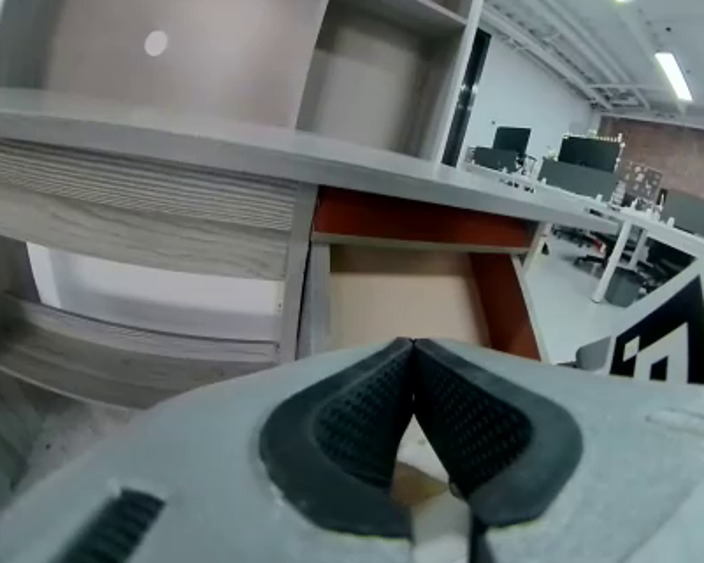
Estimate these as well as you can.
how far point (583, 297) from point (401, 325)
[A] 377.1 cm
[B] 233.6 cm
[B]
how far point (504, 141) from point (617, 18)
[A] 936.8 cm
[B] 2018.2 cm
[C] 201.9 cm
[D] 434.9 cm
[C]
how far point (550, 297) from point (195, 71)
[A] 22.0 cm
[B] 103.3 cm
[C] 47.6 cm
[D] 224.2 cm
[D]
I'd like to know which is nearer the camera: point (617, 18) or point (232, 156).
[A] point (617, 18)
[B] point (232, 156)
[B]
